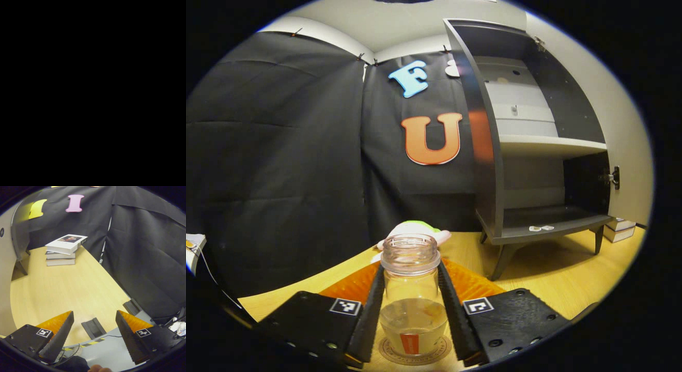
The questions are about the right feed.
quick q: the spot at 450,112 farther from cam than the shelf at 550,145? Return a boolean. Answer: True
I need to know if the cabinet at 530,145 is closer than 12cm to the camera. Return a boolean. Answer: False
So how far away from us is the spot at 285,160 in this picture? Round it. Answer: ~44cm
I'd like the distance from the camera to the spot at 525,254. Round it. Answer: ~38cm
I need to know which is nearer the camera, the spot at 420,150 or the spot at 499,273. Answer: The spot at 499,273
